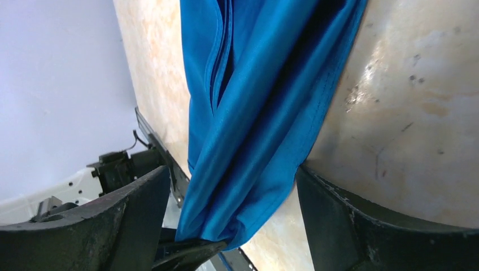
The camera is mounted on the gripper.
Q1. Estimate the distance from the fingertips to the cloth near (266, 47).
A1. approx. 74 millimetres

